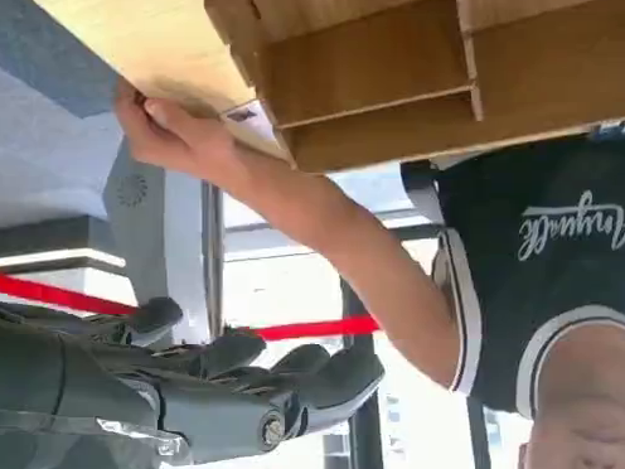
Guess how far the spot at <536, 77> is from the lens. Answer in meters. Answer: It's roughly 0.270 m from the lens.
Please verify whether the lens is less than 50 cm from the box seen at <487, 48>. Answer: yes
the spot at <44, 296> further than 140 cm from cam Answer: no
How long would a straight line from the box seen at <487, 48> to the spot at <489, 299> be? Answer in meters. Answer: ~0.557 m
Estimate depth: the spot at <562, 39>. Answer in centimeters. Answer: It's about 27.0 cm away.
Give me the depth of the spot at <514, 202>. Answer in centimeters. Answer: The camera is 82.7 cm from the spot at <514, 202>.
